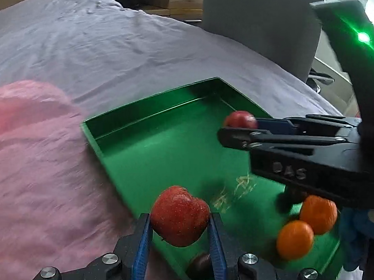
The real width of the red apple seen at column 179, row 220 is roughly 0.03 metres.
